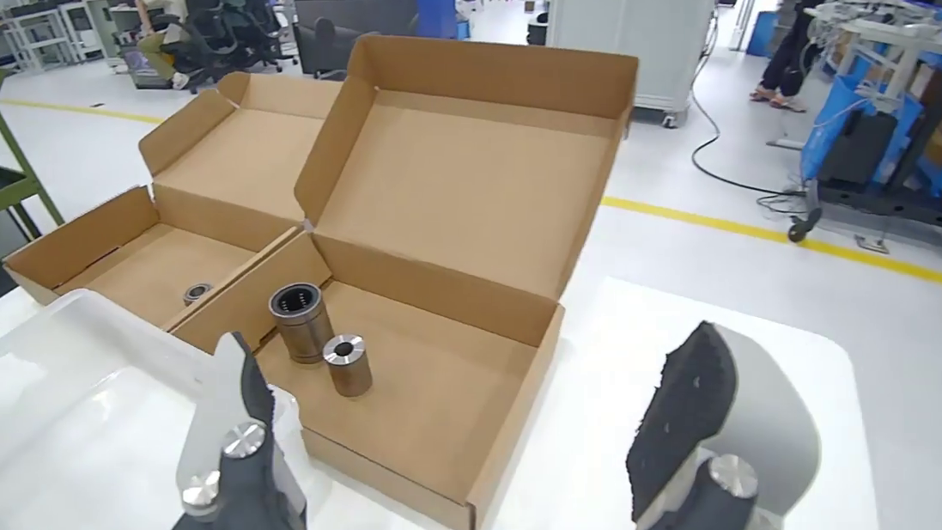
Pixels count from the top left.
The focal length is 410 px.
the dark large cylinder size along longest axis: 0.083 meters
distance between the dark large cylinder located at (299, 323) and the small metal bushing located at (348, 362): 0.066 meters
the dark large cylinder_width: 0.047 meters
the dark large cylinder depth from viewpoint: 0.392 meters
